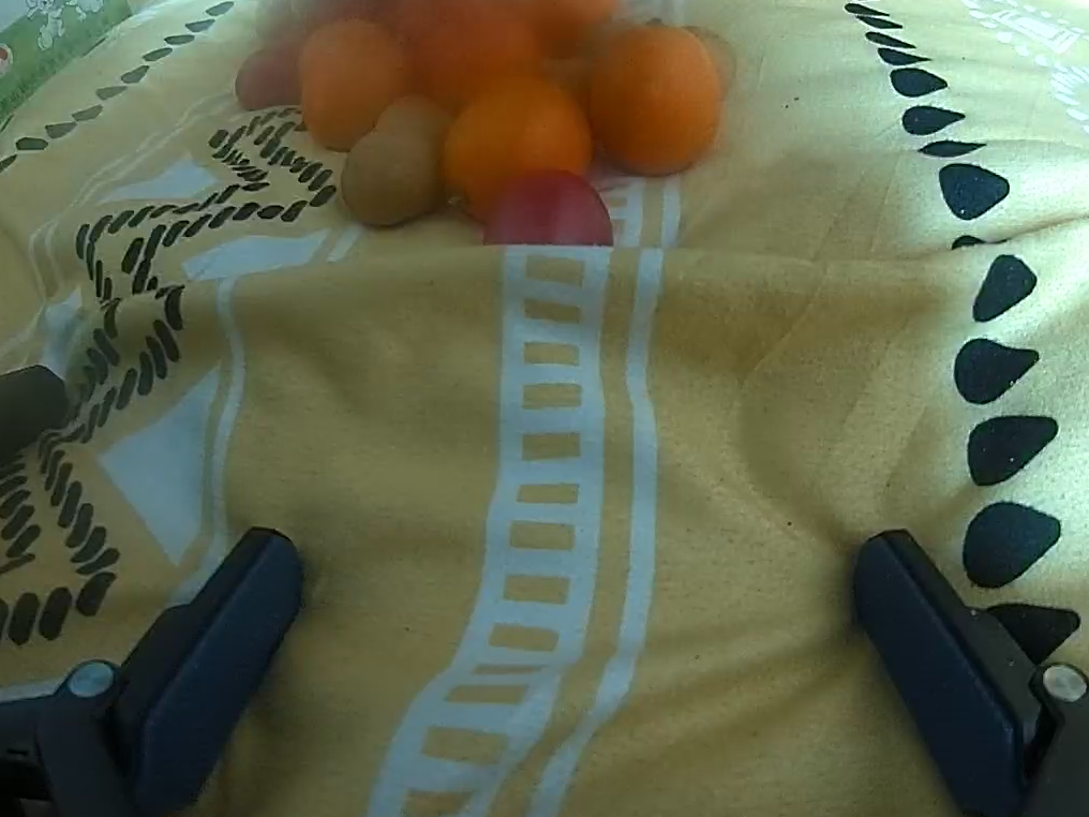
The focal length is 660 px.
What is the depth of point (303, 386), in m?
0.120
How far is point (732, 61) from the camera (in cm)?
18.3
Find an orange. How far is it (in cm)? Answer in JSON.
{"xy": [519, 127], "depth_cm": 15.2}
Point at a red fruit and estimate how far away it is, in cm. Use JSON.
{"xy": [542, 209], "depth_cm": 13.3}
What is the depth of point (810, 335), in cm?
11.7
